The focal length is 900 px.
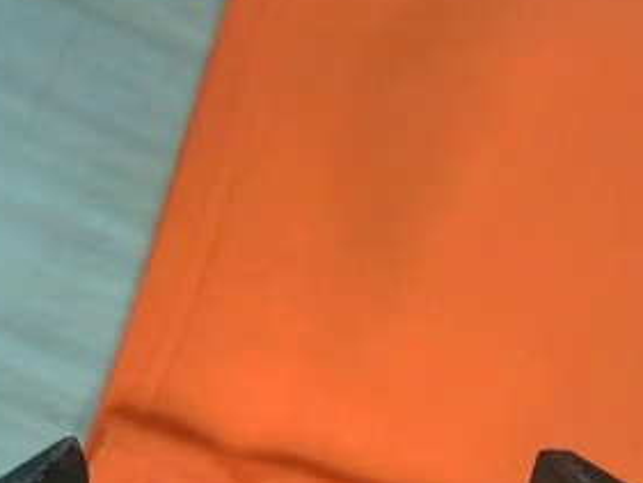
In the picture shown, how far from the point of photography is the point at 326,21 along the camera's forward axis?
0.266 m

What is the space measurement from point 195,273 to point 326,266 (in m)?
0.040

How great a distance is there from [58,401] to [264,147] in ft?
0.339

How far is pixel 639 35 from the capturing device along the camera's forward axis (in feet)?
0.897

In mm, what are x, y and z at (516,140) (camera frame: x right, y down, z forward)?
(59, -30, 277)

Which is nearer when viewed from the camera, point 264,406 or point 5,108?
point 5,108

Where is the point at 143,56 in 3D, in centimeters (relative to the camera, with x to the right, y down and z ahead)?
(-5.1, -5.2, 26.4)

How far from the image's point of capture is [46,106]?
265 mm

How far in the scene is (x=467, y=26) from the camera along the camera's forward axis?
0.269m

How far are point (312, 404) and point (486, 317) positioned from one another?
0.206ft

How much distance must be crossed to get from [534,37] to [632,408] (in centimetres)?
12.6

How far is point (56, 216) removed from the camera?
0.272 meters

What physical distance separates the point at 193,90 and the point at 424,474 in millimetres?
144

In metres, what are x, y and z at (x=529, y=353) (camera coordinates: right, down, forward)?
(0.068, 0.037, 0.291)

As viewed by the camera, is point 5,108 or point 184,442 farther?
point 184,442

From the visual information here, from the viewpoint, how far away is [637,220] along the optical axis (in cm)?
28.5

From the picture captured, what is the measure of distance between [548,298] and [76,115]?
15.5 cm

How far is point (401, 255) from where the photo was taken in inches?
11.08

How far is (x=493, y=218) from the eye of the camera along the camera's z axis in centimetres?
28.1

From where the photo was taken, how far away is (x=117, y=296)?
10.93 inches
